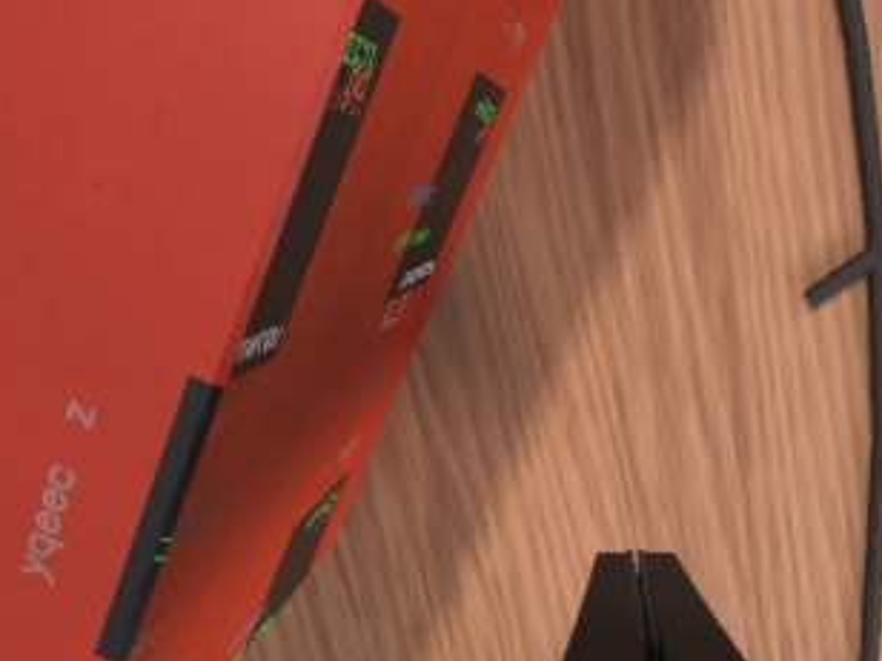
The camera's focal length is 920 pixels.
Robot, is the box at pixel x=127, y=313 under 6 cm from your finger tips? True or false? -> False
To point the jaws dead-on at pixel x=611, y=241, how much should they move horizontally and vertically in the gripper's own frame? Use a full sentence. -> The gripper is lined up with pixel x=611, y=241 once it moves 0.3 cm to the left and 5.1 cm up.
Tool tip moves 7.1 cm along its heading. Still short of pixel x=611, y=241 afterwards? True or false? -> False
